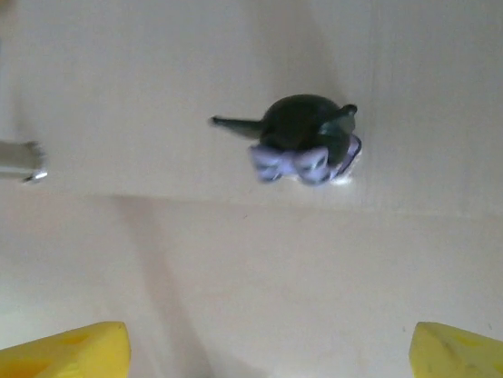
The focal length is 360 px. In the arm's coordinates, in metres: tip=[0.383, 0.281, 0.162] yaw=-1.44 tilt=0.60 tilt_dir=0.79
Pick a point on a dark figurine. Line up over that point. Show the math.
Dark figurine: pixel (308, 141)
Where the gripper would land: (357, 264)
Offset right in the picture ~ 0.001 m
Offset up in the picture ~ 0.059 m
Picture right, in the arm's axes = (cos(yaw), sin(yaw)) = (cos(-1.44), sin(-1.44)) = (0.130, -0.991)
Picture up, in the arm's axes = (-sin(yaw), cos(yaw)) = (0.991, 0.130)
Move = offset right * picture right + offset up * picture up = 0.001 * (0.130, -0.991) + 0.059 * (0.991, 0.130) = (0.059, 0.007) m
Goal = tip + move = (0.383, 0.281) + (0.059, 0.007) = (0.442, 0.288) m
Distance to move = sqrt(0.059**2 + 0.007**2) = 0.059 m
Already lined up (within 0.02 m)? 0.059 >= 0.02, so no
